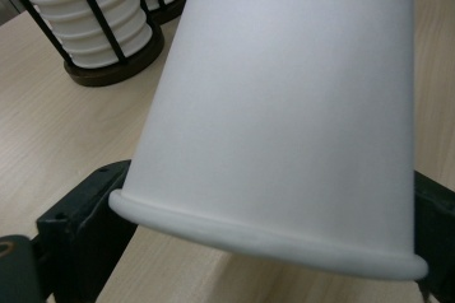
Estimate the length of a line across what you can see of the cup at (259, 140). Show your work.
Actual span ~ 7.1 cm
Edge pixels: (140, 140), (413, 140)
Apparent span = 413 - 140 = 273 px
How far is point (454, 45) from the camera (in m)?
0.21
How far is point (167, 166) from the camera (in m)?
0.07
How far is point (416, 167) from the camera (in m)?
0.16
